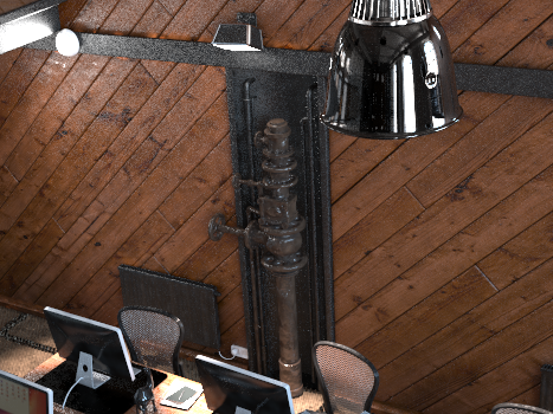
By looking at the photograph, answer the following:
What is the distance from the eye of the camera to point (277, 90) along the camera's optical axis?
801 centimetres

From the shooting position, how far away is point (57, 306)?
32.7ft

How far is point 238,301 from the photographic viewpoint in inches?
344

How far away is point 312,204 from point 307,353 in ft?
5.03

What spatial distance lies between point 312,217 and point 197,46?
1.54 m

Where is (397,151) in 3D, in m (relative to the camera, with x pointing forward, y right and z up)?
(7.46, 0.82, 0.38)

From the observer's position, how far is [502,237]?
288 inches

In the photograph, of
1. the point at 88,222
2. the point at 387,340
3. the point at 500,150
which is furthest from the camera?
the point at 88,222

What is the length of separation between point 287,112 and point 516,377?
8.37ft

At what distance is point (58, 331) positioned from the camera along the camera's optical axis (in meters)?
7.56

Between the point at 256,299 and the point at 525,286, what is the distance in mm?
2232

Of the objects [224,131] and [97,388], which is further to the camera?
[224,131]

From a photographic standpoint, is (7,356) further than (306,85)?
Yes

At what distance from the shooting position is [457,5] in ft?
22.4

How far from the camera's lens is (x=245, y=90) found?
7.91m

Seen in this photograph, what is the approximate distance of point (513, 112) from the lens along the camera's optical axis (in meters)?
6.94

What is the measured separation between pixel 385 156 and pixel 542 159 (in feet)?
3.56

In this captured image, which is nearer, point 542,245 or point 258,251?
point 542,245

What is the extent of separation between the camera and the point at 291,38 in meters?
7.52

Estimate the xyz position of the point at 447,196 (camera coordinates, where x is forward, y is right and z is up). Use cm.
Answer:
(740, 115, 6)

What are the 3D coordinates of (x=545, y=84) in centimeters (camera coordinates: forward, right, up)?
(672, 162, 74)

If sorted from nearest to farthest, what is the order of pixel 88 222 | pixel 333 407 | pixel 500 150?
pixel 500 150, pixel 333 407, pixel 88 222

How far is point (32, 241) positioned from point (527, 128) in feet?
16.0
